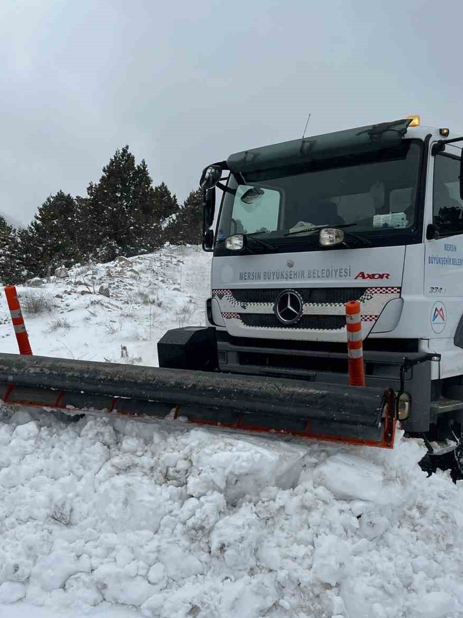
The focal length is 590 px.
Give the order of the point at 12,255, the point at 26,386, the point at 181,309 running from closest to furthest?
the point at 26,386 → the point at 181,309 → the point at 12,255

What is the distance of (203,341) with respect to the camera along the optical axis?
5.68 m

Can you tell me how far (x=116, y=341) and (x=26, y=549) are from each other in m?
8.70

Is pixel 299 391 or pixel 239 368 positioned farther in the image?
pixel 239 368

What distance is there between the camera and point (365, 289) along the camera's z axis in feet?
15.0

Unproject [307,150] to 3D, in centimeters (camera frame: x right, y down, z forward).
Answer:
(63, -131, 504)

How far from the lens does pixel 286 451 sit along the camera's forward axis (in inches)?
139

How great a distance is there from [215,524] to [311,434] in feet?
2.85

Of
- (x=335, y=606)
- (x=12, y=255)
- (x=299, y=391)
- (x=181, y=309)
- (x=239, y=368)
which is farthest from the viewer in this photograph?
(x=12, y=255)

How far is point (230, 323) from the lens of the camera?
17.8ft

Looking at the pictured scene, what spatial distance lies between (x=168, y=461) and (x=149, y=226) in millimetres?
22838

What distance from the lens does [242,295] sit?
5342 millimetres

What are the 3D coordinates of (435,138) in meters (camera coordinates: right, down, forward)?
(1.57, -1.31, 4.72)

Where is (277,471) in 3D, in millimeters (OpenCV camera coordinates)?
(274, 963, 3448)

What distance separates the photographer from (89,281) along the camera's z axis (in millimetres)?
17002

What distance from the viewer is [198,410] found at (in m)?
4.02

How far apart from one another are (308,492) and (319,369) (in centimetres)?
166

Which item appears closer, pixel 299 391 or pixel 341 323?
pixel 299 391

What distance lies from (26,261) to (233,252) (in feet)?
64.7

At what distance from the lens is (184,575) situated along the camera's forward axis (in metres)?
3.03

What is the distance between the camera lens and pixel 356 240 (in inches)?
181

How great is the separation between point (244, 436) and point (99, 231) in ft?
73.7
